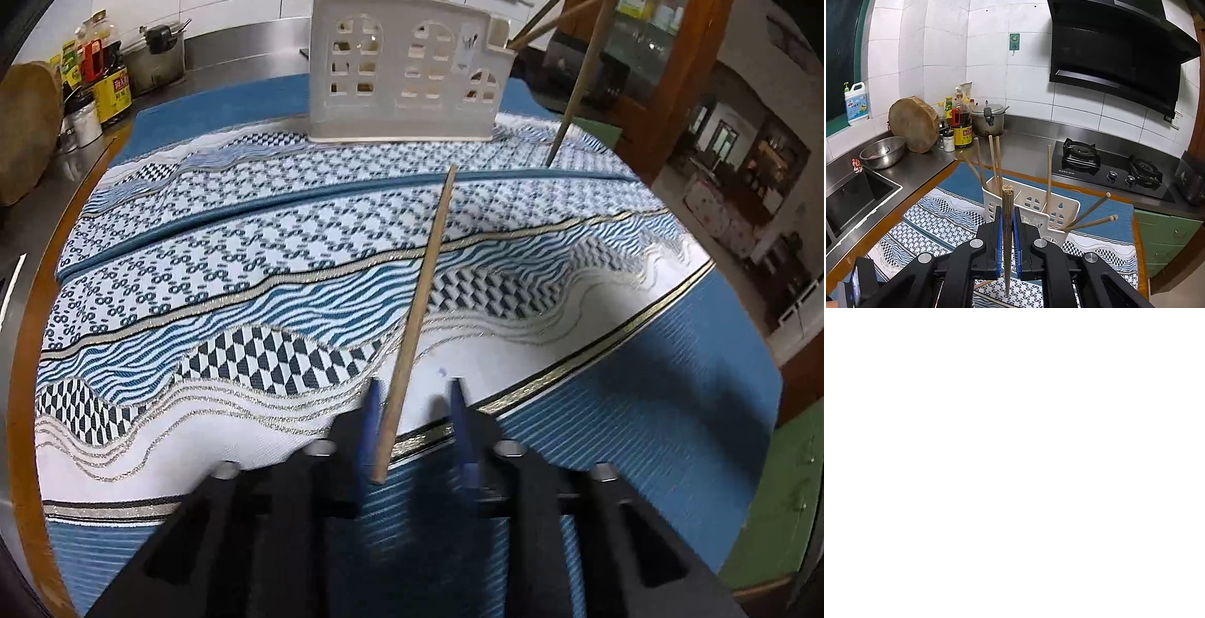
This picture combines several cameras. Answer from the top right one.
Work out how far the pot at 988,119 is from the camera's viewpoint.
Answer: 85.0 cm
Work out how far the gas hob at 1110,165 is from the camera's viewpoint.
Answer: 83.5 cm
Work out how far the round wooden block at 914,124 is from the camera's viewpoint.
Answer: 72.0 cm
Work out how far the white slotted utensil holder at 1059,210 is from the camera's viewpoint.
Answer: 32.6 cm
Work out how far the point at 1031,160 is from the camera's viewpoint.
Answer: 80.5 cm
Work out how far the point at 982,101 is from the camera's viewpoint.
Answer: 118.1 cm
